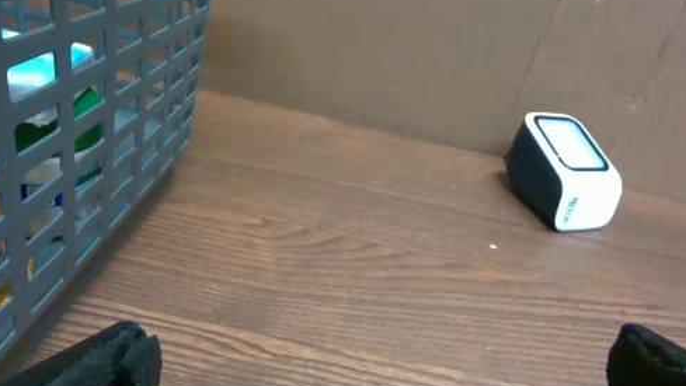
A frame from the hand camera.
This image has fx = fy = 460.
Laterally, the grey basket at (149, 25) lies away from the gripper tips by 12.1cm to the left.
In the eye-in-hand camera, the up/down gap between the gripper's aim and the grey basket is 4.2cm up.
To be level with the grey basket, the gripper must still advance 19.5cm.
